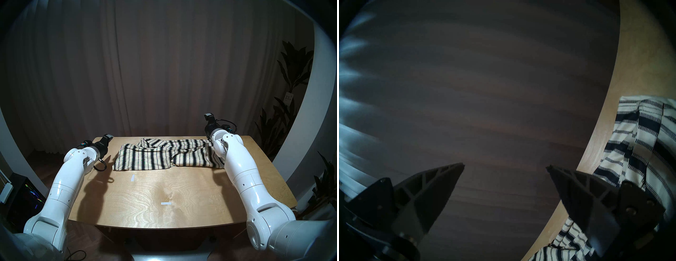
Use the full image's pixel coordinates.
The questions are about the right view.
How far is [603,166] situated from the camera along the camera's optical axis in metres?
0.206

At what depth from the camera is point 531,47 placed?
570 millimetres

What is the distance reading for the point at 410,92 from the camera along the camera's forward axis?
60.7cm

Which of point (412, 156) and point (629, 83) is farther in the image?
point (412, 156)

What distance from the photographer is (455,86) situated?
0.598 meters

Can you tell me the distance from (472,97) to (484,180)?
427 mm

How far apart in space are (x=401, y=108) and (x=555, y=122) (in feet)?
2.613

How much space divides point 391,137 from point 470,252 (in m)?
0.924

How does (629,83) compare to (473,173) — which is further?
(473,173)

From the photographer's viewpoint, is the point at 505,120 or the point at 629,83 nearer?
the point at 629,83

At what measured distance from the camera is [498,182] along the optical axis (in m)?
0.661

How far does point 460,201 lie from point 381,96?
758mm

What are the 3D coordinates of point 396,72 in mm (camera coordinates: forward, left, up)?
(596, 602, 313)

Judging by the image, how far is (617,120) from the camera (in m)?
0.201

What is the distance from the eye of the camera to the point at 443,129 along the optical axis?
2.050 feet

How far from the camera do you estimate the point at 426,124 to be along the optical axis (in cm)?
62.5

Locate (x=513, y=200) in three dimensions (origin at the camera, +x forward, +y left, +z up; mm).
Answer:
(673, -44, -384)
